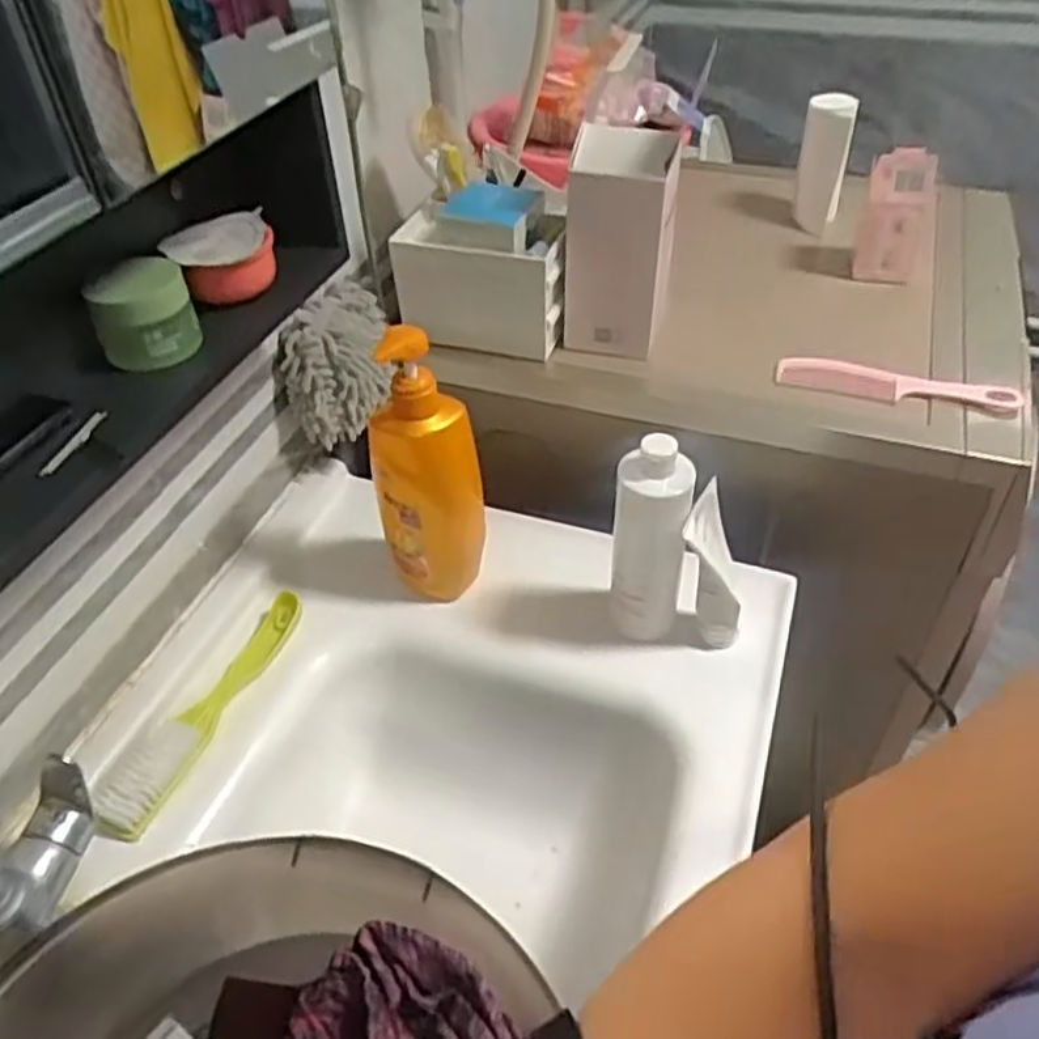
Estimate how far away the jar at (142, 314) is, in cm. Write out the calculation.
Edge pixels: (124, 260), (163, 369)
Physical size parallel to the image plane ≈ 7.7 cm
Size in the image = √((163 - 124)² + (369 - 260)²) = 116 px
Focal length ≈ 850 px
Distance from the camera = focal length · physical size / size in the image = 850 · 7.7 / 116 = 56.4 cm
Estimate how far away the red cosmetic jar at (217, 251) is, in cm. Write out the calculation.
Edge pixels: (166, 257), (267, 223)
Physical size parallel to the image plane ≈ 7.7 cm
Size in the image = √((267 - 166)² + (257 - 223)²) = 107 px
Distance from the camera = focal length · physical size / size in the image = 850 · 7.7 / 107 = 61.2 cm
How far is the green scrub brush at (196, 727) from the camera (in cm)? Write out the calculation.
Edge pixels: (288, 591), (101, 834)
Physical size parallel to the image plane ≈ 25.1 cm
Size in the image = √((288 - 101)² + (834 - 591)²) = 307 px
Distance from the camera = focal length · physical size / size in the image = 850 · 25.1 / 307 = 69.5 cm
